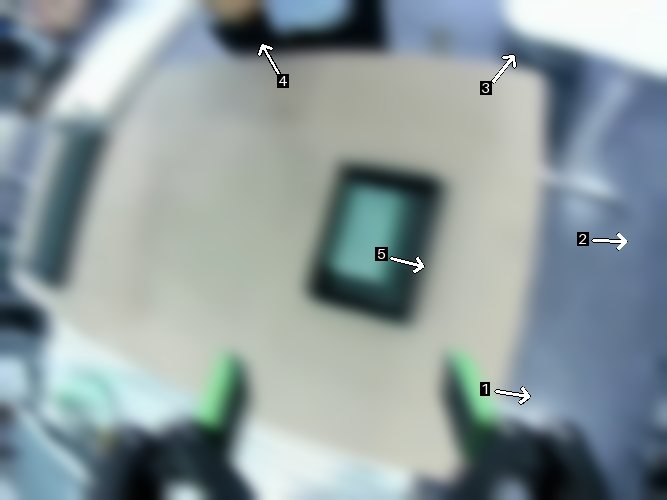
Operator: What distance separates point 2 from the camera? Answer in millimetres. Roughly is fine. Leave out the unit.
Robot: 1148
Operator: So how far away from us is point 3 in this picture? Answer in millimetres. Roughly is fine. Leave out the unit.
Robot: 970
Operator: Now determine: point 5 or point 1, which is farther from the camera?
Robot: point 1
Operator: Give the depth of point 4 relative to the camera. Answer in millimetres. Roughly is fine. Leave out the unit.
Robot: 639
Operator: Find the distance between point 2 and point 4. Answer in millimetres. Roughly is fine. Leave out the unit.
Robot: 1420
